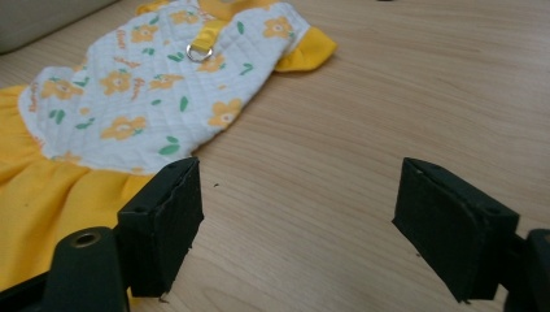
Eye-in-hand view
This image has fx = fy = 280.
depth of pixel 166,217 7 cm.
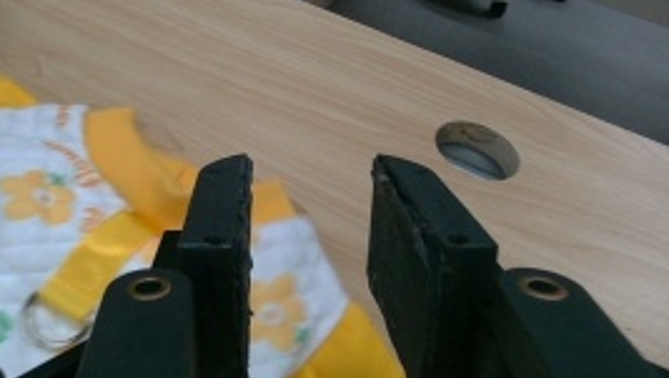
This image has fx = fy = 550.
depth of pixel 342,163 29 cm.
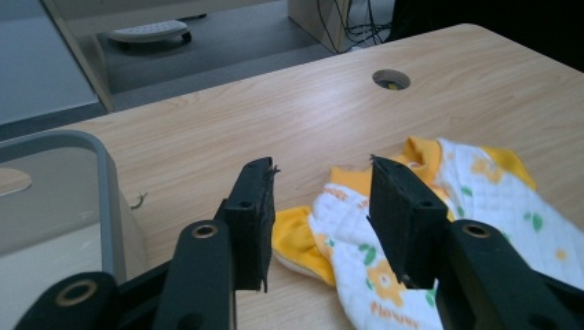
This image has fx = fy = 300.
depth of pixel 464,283 6 cm.
